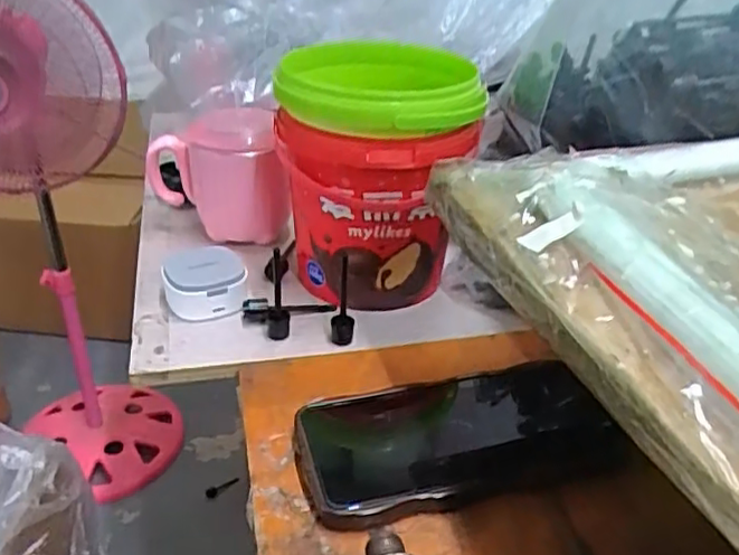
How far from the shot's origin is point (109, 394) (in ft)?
4.56

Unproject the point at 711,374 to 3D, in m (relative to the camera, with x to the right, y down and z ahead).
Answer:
(0.098, 0.028, 0.201)

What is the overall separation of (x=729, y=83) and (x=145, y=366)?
0.39 m

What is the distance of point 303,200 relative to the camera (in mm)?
460

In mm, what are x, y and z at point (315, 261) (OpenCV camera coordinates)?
(-36, -11, 473)

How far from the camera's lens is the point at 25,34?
0.93m

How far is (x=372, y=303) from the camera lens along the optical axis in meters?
0.48

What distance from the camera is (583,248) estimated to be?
0.27m

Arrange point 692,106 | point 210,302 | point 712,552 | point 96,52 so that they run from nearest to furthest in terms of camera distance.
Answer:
point 712,552 → point 692,106 → point 210,302 → point 96,52

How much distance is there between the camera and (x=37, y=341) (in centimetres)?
157.7

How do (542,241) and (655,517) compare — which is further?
(655,517)

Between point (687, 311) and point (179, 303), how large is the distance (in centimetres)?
33.0

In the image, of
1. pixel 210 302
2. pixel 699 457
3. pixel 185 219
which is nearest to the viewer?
pixel 699 457

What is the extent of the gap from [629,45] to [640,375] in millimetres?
346

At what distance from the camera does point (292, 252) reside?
550 mm

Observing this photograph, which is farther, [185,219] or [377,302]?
[185,219]

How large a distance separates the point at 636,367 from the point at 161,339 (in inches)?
12.14

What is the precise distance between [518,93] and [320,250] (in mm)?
162

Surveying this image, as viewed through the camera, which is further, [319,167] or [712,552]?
[319,167]

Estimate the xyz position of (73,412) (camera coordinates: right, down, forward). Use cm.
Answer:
(-57.3, 26.1, 136.2)

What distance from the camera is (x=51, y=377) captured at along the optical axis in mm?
1504

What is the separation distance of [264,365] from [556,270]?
0.719 ft

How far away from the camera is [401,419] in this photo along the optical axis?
534 millimetres
